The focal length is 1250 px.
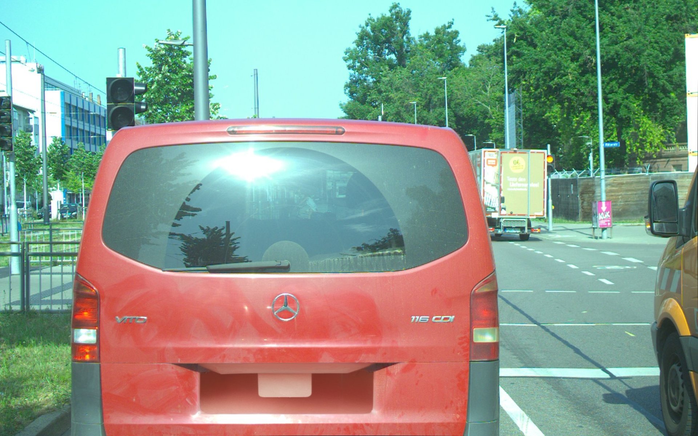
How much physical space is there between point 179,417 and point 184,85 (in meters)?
30.7

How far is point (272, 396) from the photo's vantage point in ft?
16.7

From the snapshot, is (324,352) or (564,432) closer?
(324,352)

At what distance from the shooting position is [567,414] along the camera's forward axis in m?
8.81

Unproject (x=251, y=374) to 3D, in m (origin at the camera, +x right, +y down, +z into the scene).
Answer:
(-0.38, 0.64, 5.01)

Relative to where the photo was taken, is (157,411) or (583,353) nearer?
(157,411)

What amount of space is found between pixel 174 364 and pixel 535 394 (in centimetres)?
529

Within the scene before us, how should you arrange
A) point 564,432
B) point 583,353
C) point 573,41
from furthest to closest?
point 573,41 > point 583,353 > point 564,432

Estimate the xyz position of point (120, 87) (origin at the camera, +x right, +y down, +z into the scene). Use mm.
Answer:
(-3092, -1713, 17059)

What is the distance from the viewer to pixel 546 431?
821cm

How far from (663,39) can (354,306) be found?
70443 mm

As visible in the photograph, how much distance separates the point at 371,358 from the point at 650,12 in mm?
72341

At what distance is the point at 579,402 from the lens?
931 centimetres

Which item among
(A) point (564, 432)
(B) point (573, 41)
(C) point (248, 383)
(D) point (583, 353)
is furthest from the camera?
(B) point (573, 41)

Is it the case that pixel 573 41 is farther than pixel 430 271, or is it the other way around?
pixel 573 41

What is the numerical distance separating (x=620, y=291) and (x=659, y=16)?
5581 centimetres

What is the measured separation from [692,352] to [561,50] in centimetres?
6736

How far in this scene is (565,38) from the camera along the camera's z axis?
2872 inches

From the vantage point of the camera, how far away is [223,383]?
504cm

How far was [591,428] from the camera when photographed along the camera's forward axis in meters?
8.35

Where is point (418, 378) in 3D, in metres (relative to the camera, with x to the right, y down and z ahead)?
(0.29, 0.65, 4.97)

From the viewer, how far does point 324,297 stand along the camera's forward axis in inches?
196

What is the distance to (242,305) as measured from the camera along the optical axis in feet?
16.2
